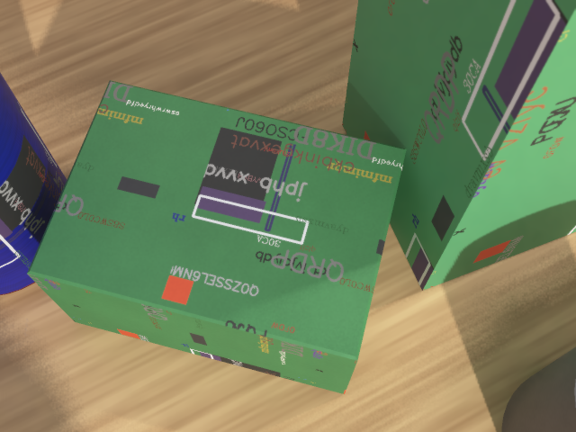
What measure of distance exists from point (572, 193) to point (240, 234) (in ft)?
0.309

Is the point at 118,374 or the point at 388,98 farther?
the point at 118,374

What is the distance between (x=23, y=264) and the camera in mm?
231

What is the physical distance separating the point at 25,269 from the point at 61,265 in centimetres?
4.2

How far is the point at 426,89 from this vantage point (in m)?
0.184

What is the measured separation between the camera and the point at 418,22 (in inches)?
6.88

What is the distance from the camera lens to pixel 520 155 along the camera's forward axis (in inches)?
6.50

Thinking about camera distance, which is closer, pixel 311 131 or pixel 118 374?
pixel 311 131

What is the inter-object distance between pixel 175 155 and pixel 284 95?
7.9 centimetres

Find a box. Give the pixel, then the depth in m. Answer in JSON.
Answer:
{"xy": [222, 234], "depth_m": 0.202}

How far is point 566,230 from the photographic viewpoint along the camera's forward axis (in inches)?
9.79

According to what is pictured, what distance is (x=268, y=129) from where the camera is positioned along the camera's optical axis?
215 mm

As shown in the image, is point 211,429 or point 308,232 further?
point 211,429

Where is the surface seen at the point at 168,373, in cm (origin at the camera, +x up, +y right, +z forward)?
(-5.0, -3.8, 23.7)

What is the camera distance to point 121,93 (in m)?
0.220

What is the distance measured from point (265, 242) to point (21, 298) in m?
0.097

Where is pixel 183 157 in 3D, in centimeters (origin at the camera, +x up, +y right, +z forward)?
(1.7, -3.0, 21.1)

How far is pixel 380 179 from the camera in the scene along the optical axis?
0.684 ft
